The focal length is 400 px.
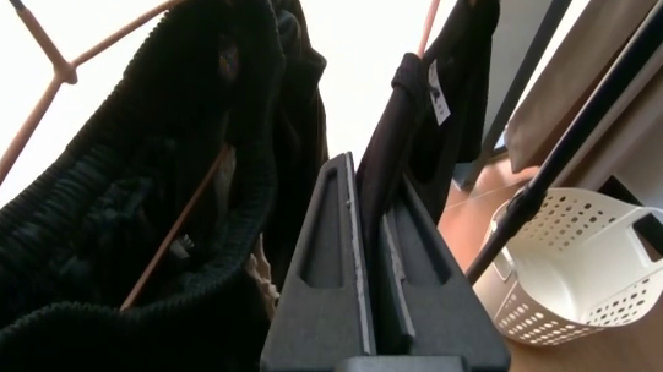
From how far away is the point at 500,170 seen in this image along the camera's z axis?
5.130 feet

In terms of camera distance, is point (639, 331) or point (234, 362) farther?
point (639, 331)

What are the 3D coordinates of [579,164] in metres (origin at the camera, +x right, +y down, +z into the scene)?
(0.813, -0.070, 1.295)

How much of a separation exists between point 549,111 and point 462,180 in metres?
0.375

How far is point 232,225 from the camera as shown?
0.248 meters

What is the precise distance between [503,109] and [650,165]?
19.20 inches

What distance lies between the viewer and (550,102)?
118.8cm

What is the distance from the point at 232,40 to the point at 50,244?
5.77 inches

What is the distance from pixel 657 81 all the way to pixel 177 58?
119.9 cm

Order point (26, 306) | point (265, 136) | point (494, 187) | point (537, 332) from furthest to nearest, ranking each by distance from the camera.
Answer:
point (494, 187) > point (537, 332) > point (265, 136) > point (26, 306)

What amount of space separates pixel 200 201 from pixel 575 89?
116.1 cm

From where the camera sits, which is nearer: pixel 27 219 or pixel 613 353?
pixel 27 219

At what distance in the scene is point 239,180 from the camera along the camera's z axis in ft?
0.873

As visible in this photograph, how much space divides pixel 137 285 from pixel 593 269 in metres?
1.273

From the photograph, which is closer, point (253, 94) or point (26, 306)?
point (26, 306)

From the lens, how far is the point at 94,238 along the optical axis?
0.682ft

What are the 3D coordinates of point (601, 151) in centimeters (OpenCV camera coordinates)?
(82.7, -10.7, 120.8)

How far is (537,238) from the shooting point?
4.027 ft

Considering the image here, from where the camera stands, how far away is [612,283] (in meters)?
1.074

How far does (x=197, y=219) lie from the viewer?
27.5 cm

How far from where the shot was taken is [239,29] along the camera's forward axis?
23.3 cm

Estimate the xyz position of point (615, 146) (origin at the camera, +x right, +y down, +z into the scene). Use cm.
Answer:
(83.8, -11.7, 116.0)

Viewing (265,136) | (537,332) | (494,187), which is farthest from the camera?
(494,187)
